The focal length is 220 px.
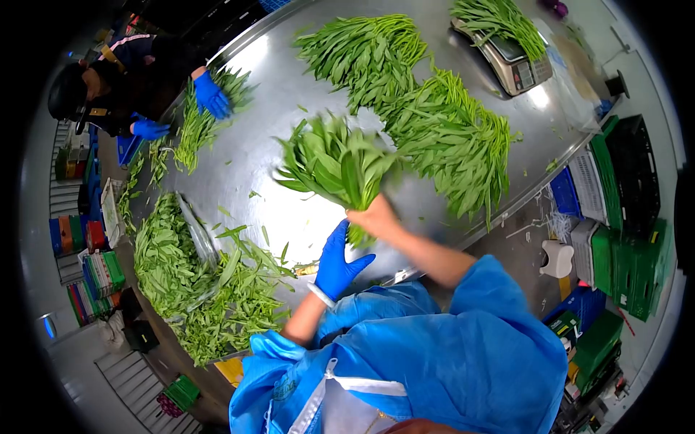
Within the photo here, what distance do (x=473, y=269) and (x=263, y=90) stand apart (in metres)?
0.767

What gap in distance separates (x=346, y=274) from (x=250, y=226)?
42.0 centimetres

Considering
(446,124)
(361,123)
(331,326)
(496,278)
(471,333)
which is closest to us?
(471,333)

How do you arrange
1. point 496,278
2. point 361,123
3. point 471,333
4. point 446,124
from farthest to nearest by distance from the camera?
point 361,123 → point 446,124 → point 496,278 → point 471,333

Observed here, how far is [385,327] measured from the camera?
28.4cm

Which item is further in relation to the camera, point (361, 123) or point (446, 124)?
point (361, 123)

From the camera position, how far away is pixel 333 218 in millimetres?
622

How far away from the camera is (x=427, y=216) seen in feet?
1.977

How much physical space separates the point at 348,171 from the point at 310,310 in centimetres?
25.5

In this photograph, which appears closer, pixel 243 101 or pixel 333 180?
pixel 333 180

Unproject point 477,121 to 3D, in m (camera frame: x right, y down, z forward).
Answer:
(0.385, -0.300, 0.555)

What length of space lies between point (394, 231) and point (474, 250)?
111.0cm

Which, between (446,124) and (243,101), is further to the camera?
(243,101)

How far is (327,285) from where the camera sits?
15.56 inches

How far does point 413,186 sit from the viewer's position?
597mm

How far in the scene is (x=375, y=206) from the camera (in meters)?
0.382

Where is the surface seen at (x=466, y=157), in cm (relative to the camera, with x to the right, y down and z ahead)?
(29.8, -15.9, 51.1)

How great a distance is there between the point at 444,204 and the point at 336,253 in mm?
350

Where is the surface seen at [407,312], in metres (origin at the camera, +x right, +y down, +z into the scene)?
(0.109, 0.185, 0.403)

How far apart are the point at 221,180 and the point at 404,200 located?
0.602 metres

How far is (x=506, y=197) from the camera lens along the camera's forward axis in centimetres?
56.0

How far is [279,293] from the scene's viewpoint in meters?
0.673

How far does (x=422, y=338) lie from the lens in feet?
0.781
